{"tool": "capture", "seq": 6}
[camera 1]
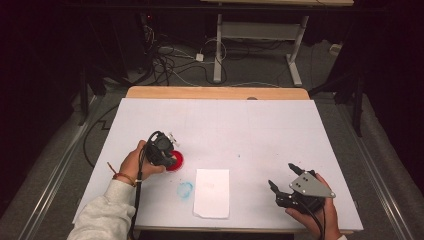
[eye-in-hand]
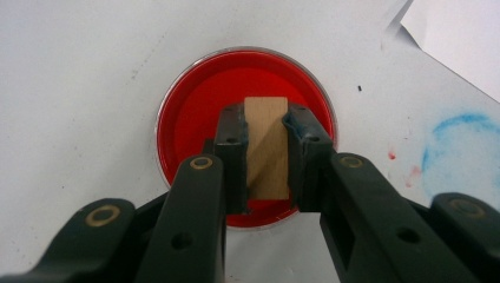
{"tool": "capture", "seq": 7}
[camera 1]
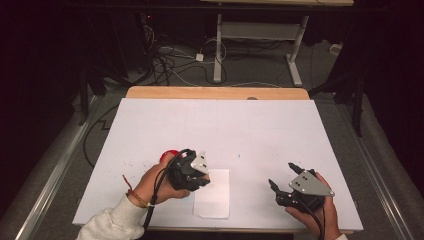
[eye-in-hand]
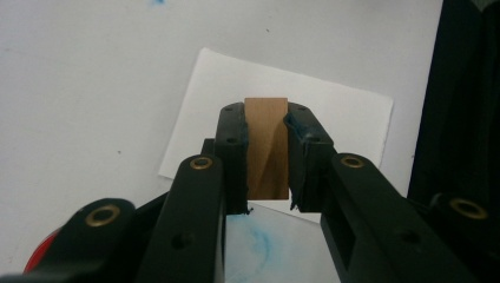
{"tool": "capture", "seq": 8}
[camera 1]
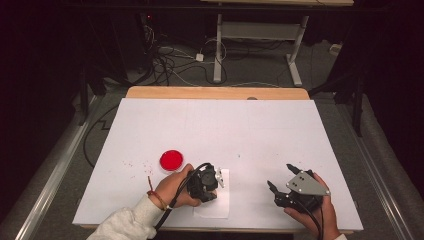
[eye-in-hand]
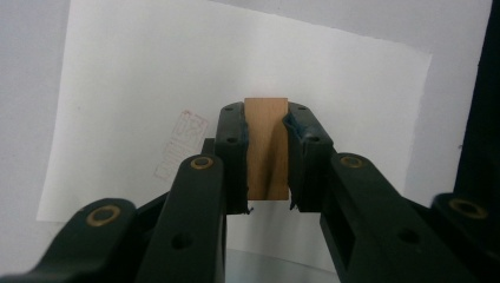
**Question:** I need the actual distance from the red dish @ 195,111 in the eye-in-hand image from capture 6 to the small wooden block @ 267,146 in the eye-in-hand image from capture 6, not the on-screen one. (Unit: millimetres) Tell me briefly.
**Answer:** I get 37 mm.

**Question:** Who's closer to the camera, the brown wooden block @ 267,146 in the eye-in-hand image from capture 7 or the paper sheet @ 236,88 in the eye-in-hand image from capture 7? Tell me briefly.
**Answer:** The closer one is the brown wooden block.

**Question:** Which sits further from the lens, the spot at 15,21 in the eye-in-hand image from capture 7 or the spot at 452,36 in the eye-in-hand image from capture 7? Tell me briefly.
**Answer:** The farther one is the spot at 15,21 in the eye-in-hand image from capture 7.

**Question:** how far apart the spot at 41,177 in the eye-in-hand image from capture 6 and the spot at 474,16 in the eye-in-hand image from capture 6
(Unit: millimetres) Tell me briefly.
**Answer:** Estimated: 224 mm.

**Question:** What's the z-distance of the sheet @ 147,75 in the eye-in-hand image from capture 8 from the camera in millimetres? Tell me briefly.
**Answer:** The depth is 110 mm.

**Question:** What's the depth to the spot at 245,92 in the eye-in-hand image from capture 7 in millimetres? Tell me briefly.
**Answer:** About 197 mm.

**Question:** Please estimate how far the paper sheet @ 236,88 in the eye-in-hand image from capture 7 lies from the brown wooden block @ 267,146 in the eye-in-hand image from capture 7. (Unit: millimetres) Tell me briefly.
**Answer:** My estimate is 109 mm.

